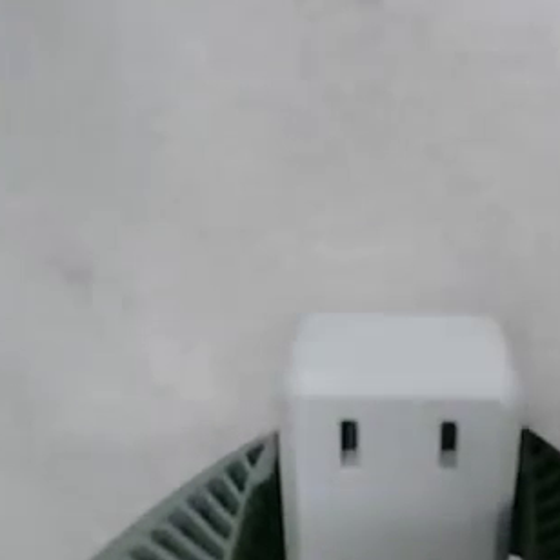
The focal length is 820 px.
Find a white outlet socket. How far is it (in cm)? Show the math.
Position in the image: (402, 395)
Edges: (283, 492), (514, 497)
Apparent size = sqrt((514 - 283)^2 + (497 - 492)^2) = 231 px
Physical size ≈ 3.0 cm
Depth = focal length * physical size / apparent size = 820 * 3.0 / 231 = 10.6 cm
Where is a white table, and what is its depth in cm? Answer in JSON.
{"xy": [46, 150], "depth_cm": 10.1}
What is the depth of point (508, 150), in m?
0.102
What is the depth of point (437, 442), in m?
0.102
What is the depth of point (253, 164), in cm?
10.3
